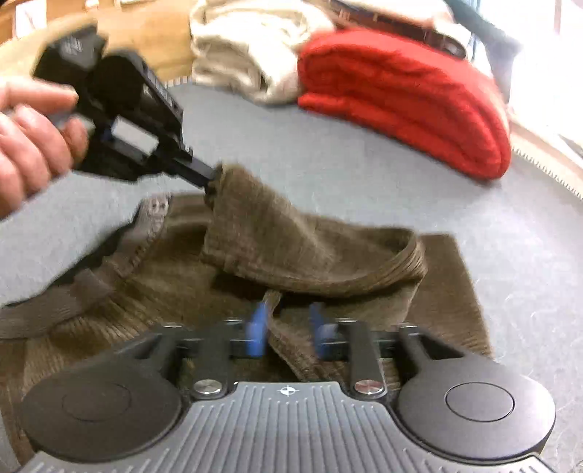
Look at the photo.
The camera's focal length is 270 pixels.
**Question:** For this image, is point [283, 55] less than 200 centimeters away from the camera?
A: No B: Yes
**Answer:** B

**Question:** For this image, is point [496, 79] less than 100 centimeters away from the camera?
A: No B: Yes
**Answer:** B

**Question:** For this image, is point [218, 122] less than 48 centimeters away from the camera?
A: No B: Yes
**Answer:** A

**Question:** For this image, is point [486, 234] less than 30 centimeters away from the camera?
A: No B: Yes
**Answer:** A

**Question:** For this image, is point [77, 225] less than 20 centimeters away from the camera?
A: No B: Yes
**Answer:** A

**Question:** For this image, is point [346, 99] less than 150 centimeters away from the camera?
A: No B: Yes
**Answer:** B

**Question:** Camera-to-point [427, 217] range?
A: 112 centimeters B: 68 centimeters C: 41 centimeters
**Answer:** C

